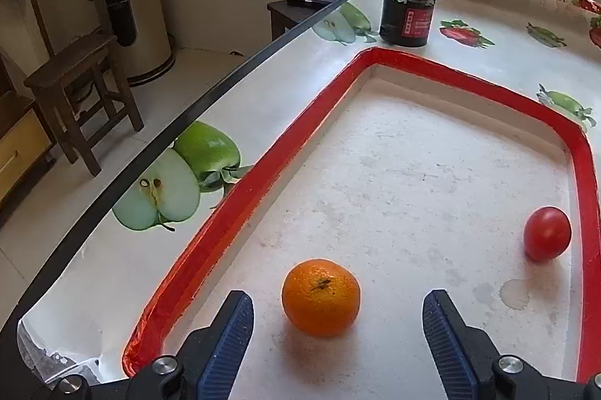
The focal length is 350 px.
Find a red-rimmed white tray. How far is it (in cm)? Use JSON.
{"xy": [254, 199], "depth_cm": 18.6}
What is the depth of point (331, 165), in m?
0.227
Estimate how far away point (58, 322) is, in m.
0.128
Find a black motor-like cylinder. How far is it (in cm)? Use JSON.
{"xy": [406, 11], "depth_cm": 32.1}
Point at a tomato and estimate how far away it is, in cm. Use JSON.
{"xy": [546, 233], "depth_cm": 17.2}
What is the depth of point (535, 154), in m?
0.251
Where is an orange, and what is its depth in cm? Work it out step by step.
Pixel: (321, 298)
Edge pixels: (283, 280), (357, 317)
Apparent size = √((357 - 283)² + (317 - 280)²) = 83 px
True size ≈ 3.6 cm
Distance from the camera = focal length × true size / apparent size = 350 × 3.6 / 83 = 15.2 cm
